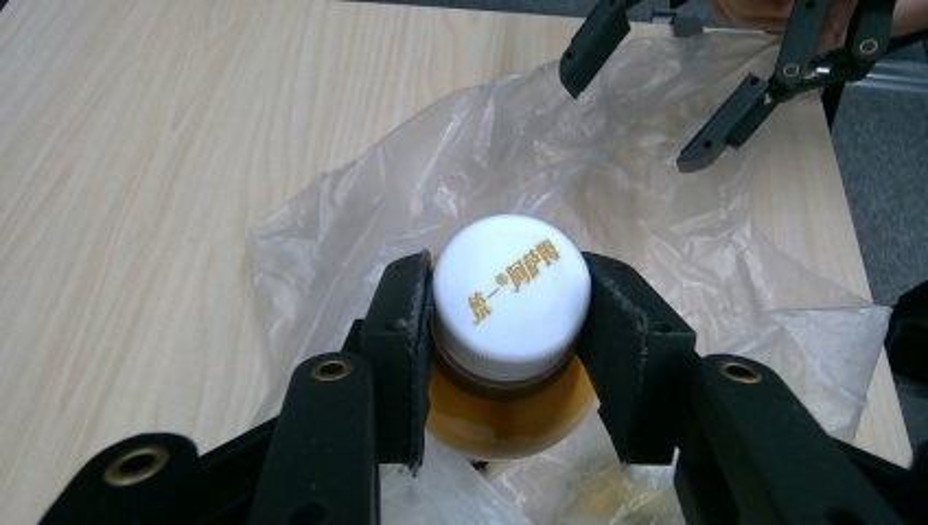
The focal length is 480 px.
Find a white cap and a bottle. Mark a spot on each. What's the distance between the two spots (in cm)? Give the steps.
White cap: pixel (506, 335), depth ≈ 8.4 cm
Bottle: pixel (511, 388), depth ≈ 9.0 cm
Difference across the image ≈ 1.1 cm
Depth difference = 9.0 − 8.4 = 0.6 cm
Straight-line distance = √(difference across the image² + depth difference²) = √(1.1² + 0.6²) = 1.3 cm
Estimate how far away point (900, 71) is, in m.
1.16
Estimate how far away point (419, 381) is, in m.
0.08
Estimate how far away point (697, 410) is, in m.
0.07
